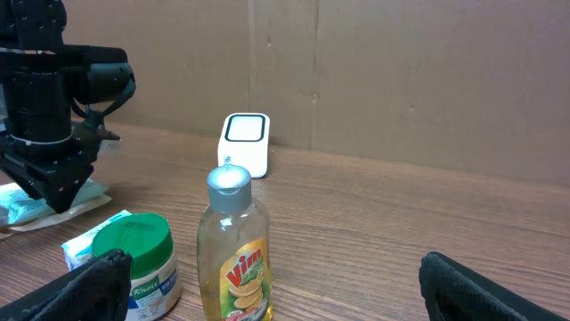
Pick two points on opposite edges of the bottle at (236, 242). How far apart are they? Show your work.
True size ≈ 5.3 cm
Opposite edges: (198, 244), (268, 242)
Apparent size = sqrt((268 - 198)^2 + (244 - 242)^2) = 70 px
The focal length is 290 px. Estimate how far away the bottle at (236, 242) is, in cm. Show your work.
Distance = focal length * true size / apparent size = 290 * 5.3 / 70 = 22.0 cm
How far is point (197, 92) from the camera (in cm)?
70.5
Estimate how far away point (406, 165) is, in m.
0.584
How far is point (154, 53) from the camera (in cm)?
70.5
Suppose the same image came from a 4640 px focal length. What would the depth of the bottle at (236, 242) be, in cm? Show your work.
Distance = focal length * true size / apparent size = 4640 * 5.3 / 70 = 351.3 cm
